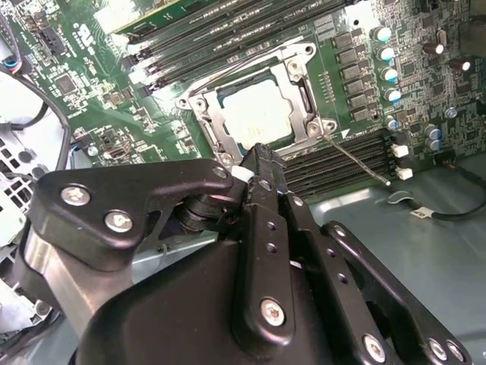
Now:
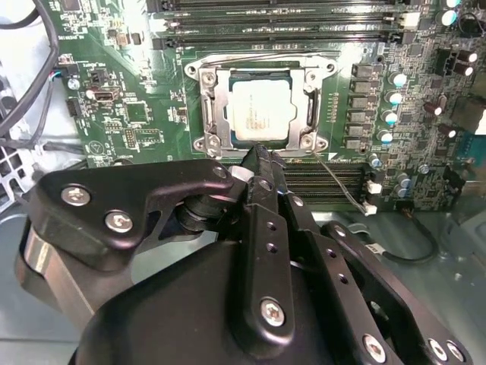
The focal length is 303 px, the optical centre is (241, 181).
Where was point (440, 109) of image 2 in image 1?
[441, 46]
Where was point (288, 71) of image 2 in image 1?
[268, 70]
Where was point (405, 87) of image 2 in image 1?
[394, 38]
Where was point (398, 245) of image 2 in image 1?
[448, 202]
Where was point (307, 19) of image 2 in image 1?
[268, 15]
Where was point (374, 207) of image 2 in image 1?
[409, 170]
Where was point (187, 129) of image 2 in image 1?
[199, 156]
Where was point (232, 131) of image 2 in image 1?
[239, 144]
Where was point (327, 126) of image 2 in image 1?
[329, 107]
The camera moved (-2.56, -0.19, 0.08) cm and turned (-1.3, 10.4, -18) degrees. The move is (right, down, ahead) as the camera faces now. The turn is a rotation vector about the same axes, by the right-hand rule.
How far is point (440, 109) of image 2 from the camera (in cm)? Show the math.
Match in image 1: (441, 46)
Lens distortion: small
Without the rotation = (441, 46) rotated by (1.3, -10.4, 18) degrees = (400, 106)
Shift in x = 400 - 440 = -40 px
Pixels from centre = 400 - 241 = 159 px
Depth = (focal length · move right - pixels from centre · move ahead) / shift = (303 · (-2.56) - 159 · 0.08) / (-40) = (-775.68 - 12.72) / (-40) = -788.4 / (-40) = 19.7 cm
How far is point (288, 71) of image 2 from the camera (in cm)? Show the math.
Match in image 1: (268, 70)
Lens distortion: small
Without the rotation = (268, 70) rotated by (1.3, -10.4, 18) degrees = (248, 69)
Shift in x = 248 - 288 = -40 px
Pixels from centre = 248 - 241 = 7 px
Depth = (focal length · move right - pixels from centre · move ahead) / shift = (303 · (-2.56) - 7 · 0.08) / (-40) = (-775.68 - 0.56) / (-40) = -776.24 / (-40) = 19.4 cm
